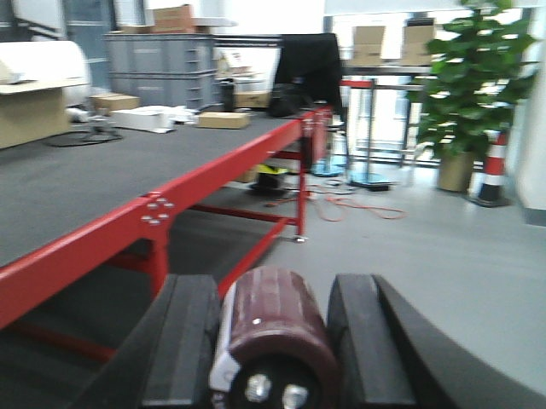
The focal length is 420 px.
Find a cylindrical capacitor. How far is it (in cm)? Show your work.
Pixel: (277, 327)
Opposite edges: (218, 337), (328, 337)
Size in the image = 328 - 218 = 110 px
Physical size ≈ 2.4 cm
Distance = focal length · physical size / size in the image = 420 · 2.4 / 110 = 9.2 cm
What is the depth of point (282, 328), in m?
0.090
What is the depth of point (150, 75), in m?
2.514
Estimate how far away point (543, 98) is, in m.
2.603
